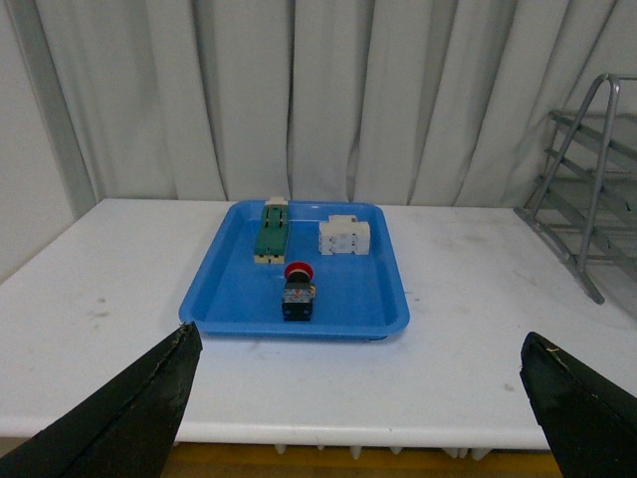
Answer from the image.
### Tell me whether the point at 484,80 is closer to the camera than the point at 176,301. Yes or no?
No.

### Give an estimate of the distance between the point at 278,107 and the point at 176,301. Tell me briefly.
Estimated: 13.9 inches.

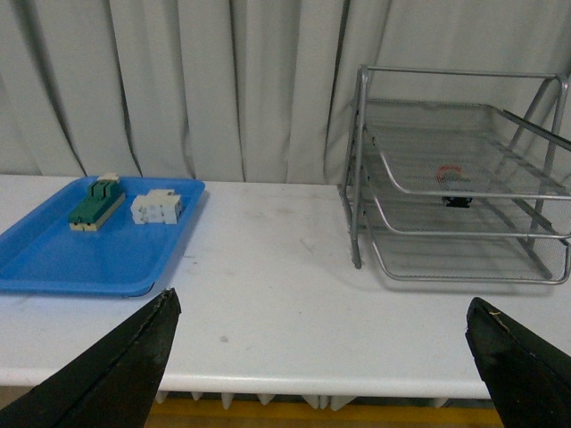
### Tell me whether the point at 271,119 is closer to the camera than the point at 250,28. Yes or no?
No.

### Give an estimate of the distance between the point at 225,238 and the point at 516,158. Tell me briefly.
Estimated: 20.0 inches.

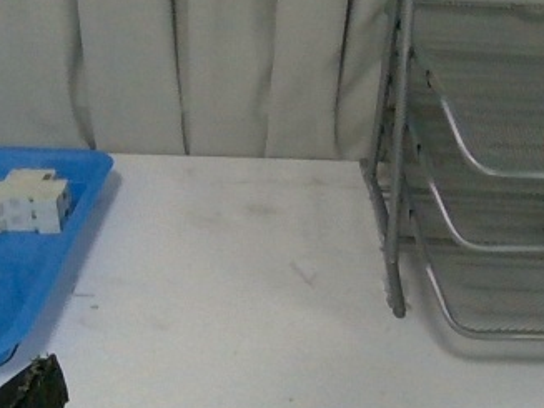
### Tell me whether the point at 39,82 is closer to the camera than the point at 288,297. Yes or no?
No.

### Give an estimate of the distance between the point at 288,297 and the point at 39,82. Tell me briefly.
Estimated: 14.9 inches.

